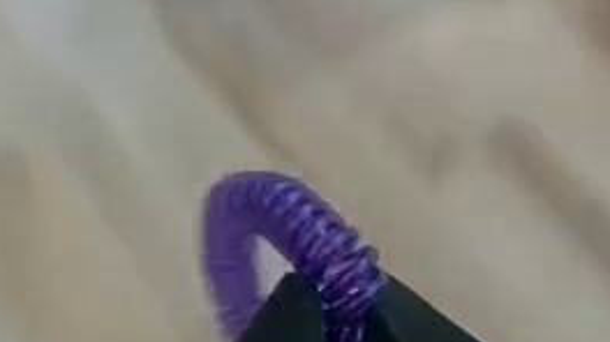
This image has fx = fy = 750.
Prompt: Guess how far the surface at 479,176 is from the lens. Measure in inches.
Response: It's about 12.2 inches away.

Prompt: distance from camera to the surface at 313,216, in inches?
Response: 4.0 inches or so.

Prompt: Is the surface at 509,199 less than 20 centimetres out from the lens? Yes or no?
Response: no

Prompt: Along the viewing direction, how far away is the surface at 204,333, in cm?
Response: Roughly 31.6 centimetres.

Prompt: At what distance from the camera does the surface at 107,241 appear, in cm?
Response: Depth: 33.6 centimetres.

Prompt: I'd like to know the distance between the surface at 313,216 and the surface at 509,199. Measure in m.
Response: ~0.220 metres

